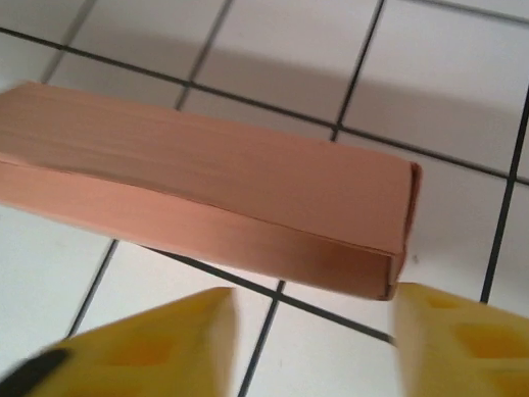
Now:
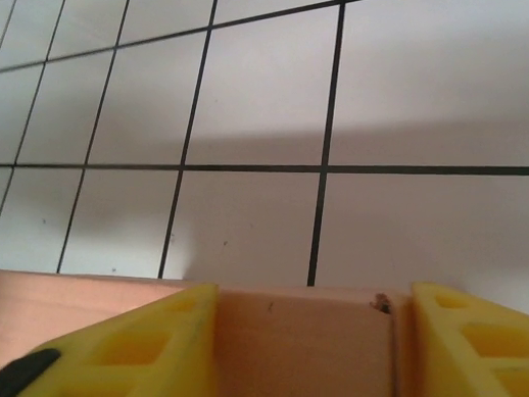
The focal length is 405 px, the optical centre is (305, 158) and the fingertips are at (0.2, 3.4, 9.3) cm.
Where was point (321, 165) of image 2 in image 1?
[334, 122]
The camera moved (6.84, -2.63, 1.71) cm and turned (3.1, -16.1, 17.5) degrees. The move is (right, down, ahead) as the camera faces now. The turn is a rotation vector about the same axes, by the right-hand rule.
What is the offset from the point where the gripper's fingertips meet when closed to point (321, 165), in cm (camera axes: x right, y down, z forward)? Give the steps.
Match in image 1: (334, 122)
Lens distortion: small
Without the rotation = (334, 122) rotated by (-3.1, 16.1, -17.5) degrees = (442, 117)
Shift in x = 442 - 321 = 121 px
Pixels from centre = 442 - 305 = 137 px
Depth = (focal length * move right - pixels from centre * move ahead) / shift = (405 * 6.84 - 137 * 1.71) / 121 = (2770.2 - 234.27) / 121 = 2535.93 / 121 = 21.0 cm
Right of the camera = (x - centre x) * depth / focal length = (321 - 305) * 21.0 / 405 = 0.8 cm
Down from the camera = (y - centre y) * depth / focal length = (165 - 158) * 21.0 / 405 = 0.4 cm
Offset = (right, down, depth) - fingertips = (0.8, 0.4, 21.0) - (0.2, 3.4, 9.3) = (0.6, -3.0, 11.7) cm
Between the fingers? no
